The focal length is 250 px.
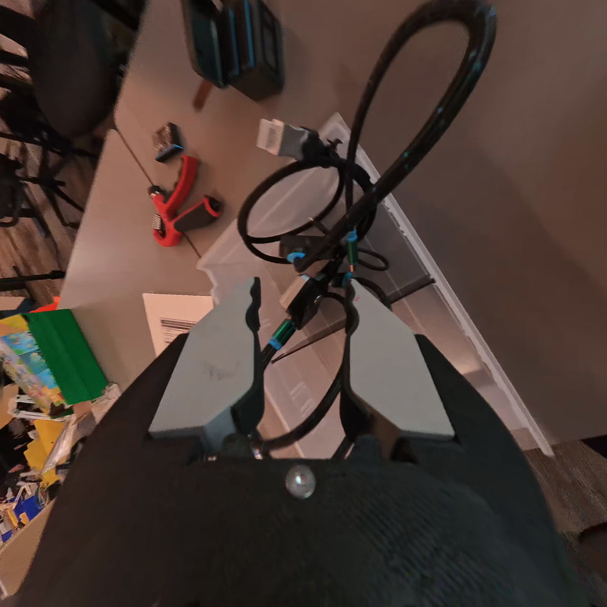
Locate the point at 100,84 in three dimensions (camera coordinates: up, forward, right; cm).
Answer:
(76.4, 88.8, -70.9)

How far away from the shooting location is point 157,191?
43.2cm

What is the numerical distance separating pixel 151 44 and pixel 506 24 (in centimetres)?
46.5

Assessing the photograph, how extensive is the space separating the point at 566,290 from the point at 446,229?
0.111 m

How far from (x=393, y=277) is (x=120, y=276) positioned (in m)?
0.599

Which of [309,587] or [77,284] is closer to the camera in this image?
[309,587]

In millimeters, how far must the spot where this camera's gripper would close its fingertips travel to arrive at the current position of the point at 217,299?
169

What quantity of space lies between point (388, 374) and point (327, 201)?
0.871 ft

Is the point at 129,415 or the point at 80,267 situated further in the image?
the point at 80,267

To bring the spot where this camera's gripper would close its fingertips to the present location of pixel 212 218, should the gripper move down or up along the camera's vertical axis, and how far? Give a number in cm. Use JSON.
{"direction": "up", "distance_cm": 11.4}

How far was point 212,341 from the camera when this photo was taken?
89mm

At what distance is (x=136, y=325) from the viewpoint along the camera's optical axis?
1.967 ft

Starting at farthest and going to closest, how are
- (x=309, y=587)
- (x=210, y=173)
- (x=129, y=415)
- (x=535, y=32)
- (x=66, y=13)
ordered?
(x=66, y=13), (x=210, y=173), (x=535, y=32), (x=129, y=415), (x=309, y=587)

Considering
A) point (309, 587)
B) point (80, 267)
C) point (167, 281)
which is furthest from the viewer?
point (80, 267)

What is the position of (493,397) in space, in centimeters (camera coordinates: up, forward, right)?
(-9.8, 26.6, 19.8)

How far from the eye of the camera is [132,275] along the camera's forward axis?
0.558 metres

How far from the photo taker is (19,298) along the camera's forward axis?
298.8 centimetres

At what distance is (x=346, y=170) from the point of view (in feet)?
0.669

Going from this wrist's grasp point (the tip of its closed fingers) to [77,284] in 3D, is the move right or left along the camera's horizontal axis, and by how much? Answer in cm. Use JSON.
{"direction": "left", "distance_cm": 62.6}

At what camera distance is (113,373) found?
72.5 cm

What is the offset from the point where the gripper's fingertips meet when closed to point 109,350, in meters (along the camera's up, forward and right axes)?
(-0.145, 0.551, -0.537)

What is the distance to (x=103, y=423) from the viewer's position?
63mm

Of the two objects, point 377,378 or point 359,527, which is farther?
point 377,378

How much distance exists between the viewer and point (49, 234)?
2487 millimetres

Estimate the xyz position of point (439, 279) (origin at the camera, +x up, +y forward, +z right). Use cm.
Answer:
(1.7, 17.9, 9.6)

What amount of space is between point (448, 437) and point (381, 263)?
0.249m
